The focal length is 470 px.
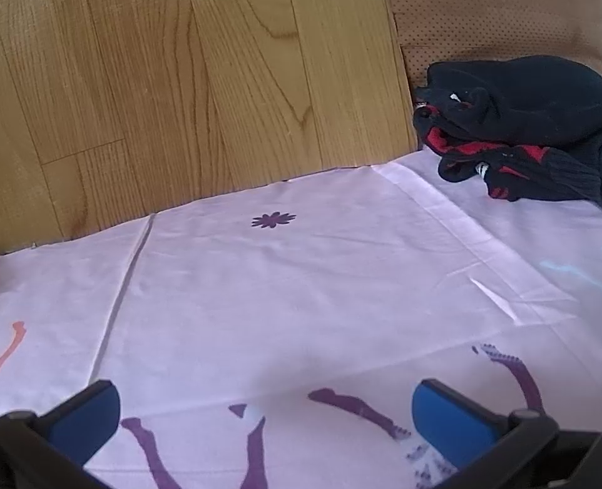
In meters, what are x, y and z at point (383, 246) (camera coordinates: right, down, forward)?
(0.051, 0.001, 0.286)

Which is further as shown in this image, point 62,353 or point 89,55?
point 89,55

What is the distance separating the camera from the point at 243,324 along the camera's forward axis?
233 mm

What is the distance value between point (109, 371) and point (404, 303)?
6.00 inches

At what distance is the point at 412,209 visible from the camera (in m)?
0.330

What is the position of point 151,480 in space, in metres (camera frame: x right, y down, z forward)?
(-0.055, 0.088, 0.152)

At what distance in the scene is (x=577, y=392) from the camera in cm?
15.6

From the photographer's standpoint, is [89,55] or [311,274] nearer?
[311,274]

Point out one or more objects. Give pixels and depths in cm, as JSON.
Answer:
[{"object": "pink sheet", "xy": [323, 297], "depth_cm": 24.5}, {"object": "wood-pattern board", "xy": [73, 34], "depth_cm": 34.2}]

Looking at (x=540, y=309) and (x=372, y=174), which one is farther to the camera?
(x=372, y=174)

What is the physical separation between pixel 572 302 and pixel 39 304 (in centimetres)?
32.9

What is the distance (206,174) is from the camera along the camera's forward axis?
424 mm

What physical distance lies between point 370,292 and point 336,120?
0.233 metres

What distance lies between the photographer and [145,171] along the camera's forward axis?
410 millimetres

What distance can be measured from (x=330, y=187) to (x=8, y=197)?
306mm

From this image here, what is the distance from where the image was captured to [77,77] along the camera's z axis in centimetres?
36.0

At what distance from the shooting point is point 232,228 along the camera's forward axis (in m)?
0.352

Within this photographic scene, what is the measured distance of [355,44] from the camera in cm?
40.3
